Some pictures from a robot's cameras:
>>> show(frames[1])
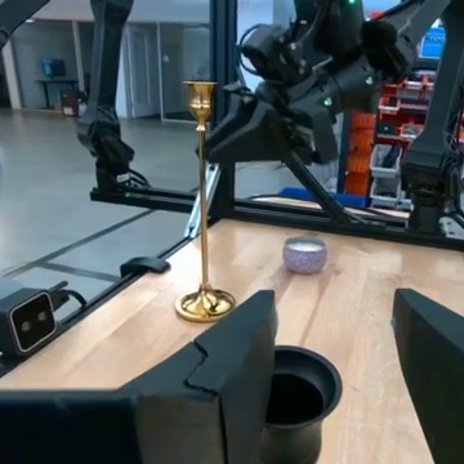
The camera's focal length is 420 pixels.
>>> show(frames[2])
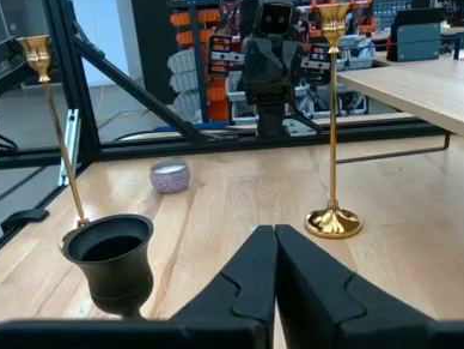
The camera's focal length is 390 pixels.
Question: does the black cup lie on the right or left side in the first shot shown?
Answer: Right

